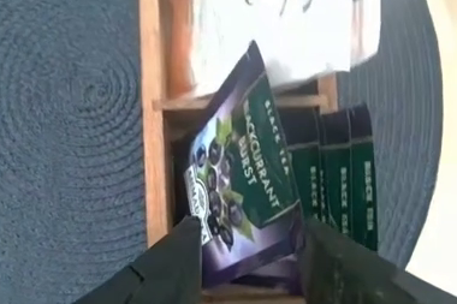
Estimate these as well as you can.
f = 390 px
Q1. The brown wooden tray at pixel (152, 144) sideways from the fingers: how far?
A1. Something like 3.4 centimetres to the left.

Q2. Would the hand remain short of the brown wooden tray at pixel (152, 144) following a 10 centimetres forward move along its axis?
A2. no

Q3. How big a vertical shift, in the gripper's frame, aims the gripper at the brown wooden tray at pixel (152, 144)?
A3. Shift 1.4 centimetres up to line up.

